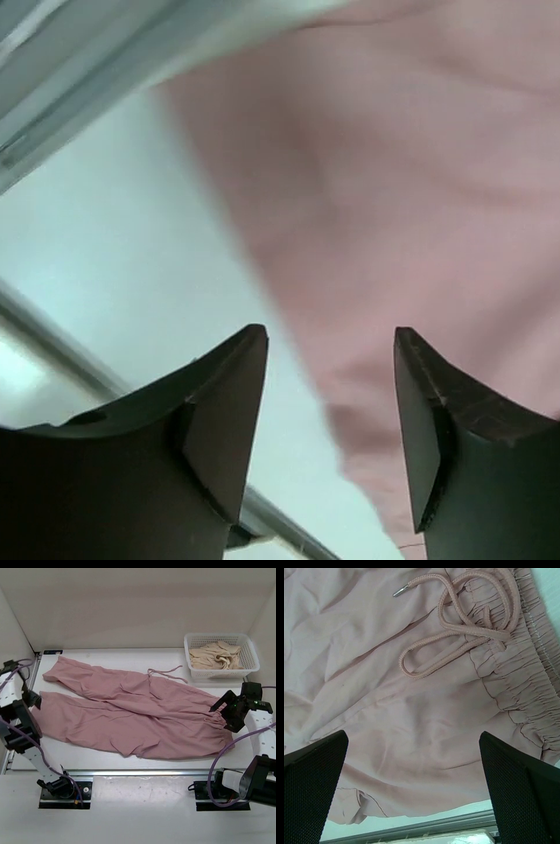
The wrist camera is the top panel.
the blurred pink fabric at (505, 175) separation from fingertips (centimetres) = 11.6
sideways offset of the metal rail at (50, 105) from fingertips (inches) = 5.1 left
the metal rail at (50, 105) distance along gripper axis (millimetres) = 113
